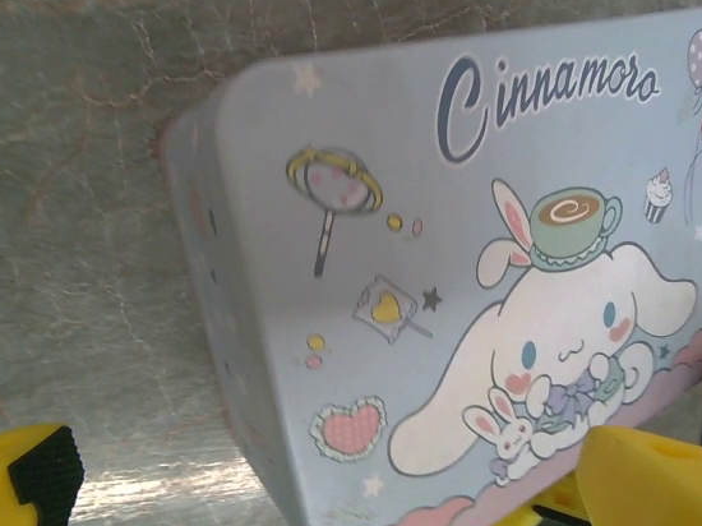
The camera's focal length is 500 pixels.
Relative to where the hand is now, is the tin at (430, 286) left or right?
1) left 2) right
2
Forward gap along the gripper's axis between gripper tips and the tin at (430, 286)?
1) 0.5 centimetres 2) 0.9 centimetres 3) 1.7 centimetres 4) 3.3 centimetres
4
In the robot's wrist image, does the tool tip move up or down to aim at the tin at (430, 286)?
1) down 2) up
2
